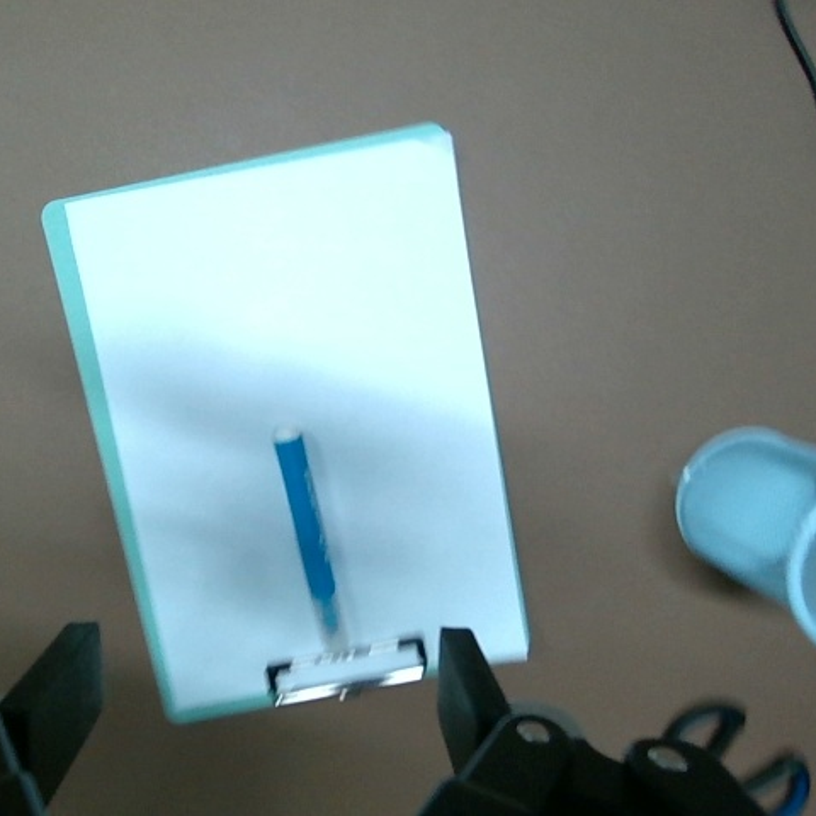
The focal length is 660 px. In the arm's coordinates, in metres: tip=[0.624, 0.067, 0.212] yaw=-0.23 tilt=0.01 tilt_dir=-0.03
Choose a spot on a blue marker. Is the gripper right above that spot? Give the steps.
Blue marker: pixel (289, 446)
Going straight down, the gripper lands at: (291, 476)
Gap right in the picture ~ -0.001 m
Gap up in the picture ~ 0.017 m
Picture right, in the arm's axes = (cos(yaw), sin(yaw)) = (cos(-0.23), sin(-0.23)) = (0.974, -0.228)
Picture up, in the arm's axes = (-sin(yaw), cos(yaw)) = (0.228, 0.974)
Move = gap right * picture right + gap up * picture up = -0.001 * (0.974, -0.228) + 0.017 * (0.228, 0.974) = (0.003, 0.017) m
New position = tip + move = (0.624, 0.067) + (0.003, 0.017) = (0.627, 0.084) m
Distance to move = sqrt(0.003**2 + 0.017**2) = 0.017 m
Lined up (within 0.02 m)? 0.017 < 0.02, so yes
